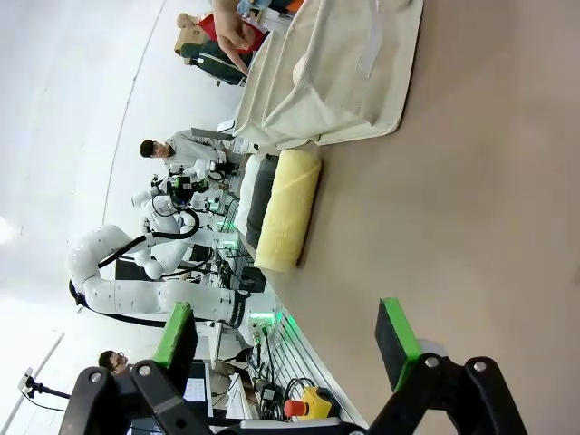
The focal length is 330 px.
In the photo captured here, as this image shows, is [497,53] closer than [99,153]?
Yes

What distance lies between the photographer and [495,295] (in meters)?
0.21

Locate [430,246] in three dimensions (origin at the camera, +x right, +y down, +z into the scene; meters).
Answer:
(0.130, 0.021, 0.290)

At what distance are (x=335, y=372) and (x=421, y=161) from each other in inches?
10.95

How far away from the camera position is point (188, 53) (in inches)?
157.63

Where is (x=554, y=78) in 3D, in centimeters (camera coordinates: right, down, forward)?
(19.8, -10.9, 17.2)

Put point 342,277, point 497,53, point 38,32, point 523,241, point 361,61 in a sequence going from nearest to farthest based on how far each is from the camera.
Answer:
1. point 523,241
2. point 497,53
3. point 361,61
4. point 342,277
5. point 38,32

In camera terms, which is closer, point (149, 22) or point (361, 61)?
point (361, 61)

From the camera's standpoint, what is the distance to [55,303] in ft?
12.78

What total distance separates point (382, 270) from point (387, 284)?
1.9 centimetres

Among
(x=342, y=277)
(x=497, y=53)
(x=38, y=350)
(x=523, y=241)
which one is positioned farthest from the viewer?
(x=38, y=350)

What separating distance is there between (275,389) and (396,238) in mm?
767

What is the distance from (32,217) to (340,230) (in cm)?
487.5

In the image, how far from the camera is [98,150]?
12.820 feet

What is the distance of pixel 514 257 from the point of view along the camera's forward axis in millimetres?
199

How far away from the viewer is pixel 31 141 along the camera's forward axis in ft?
11.32

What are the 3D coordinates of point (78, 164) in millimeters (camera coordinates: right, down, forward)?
(-2918, -818, 3814)

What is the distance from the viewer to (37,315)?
344.6 centimetres

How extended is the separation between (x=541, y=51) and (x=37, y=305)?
5.39 metres

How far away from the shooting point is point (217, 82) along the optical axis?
4455 millimetres

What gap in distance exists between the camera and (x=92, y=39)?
11.621 feet

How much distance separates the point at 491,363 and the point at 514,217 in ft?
0.49

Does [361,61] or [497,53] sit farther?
[361,61]
